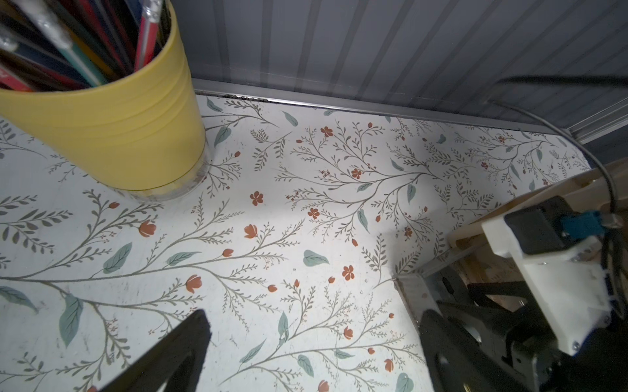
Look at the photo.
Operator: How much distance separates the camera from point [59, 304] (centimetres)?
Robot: around 19.4 centimetres
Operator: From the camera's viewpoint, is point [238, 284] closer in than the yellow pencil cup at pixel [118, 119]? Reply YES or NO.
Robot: NO
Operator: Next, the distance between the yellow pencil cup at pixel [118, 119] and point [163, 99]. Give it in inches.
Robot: around 1.1 inches
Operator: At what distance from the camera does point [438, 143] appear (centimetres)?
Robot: around 38.8 centimetres
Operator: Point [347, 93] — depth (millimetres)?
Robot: around 370 millimetres
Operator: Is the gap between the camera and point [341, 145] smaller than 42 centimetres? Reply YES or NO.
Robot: YES
